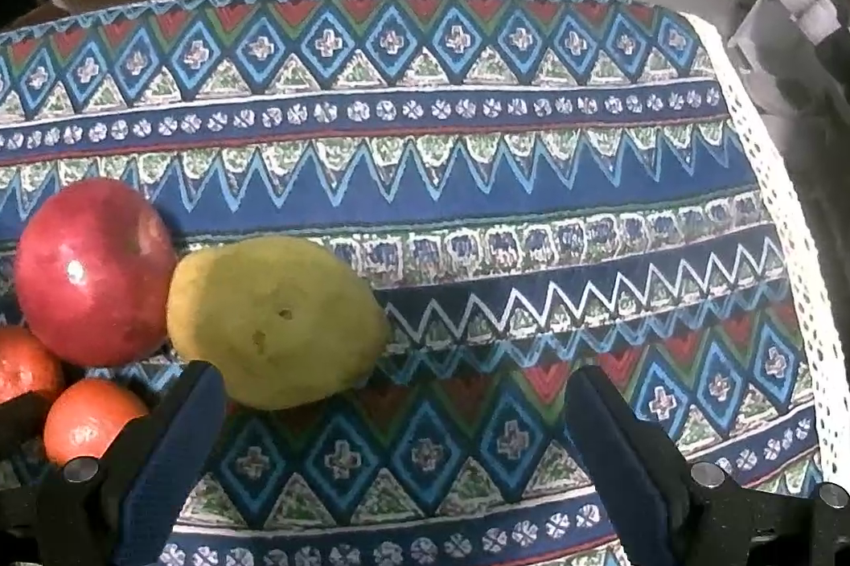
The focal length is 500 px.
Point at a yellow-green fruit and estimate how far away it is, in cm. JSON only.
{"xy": [292, 328], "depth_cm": 15.4}
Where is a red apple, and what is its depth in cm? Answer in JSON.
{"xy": [95, 262], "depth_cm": 14.5}
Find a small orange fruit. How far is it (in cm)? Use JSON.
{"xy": [95, 408], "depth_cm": 15.0}
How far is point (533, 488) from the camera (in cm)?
18.3
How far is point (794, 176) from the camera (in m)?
0.702
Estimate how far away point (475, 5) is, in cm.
26.2
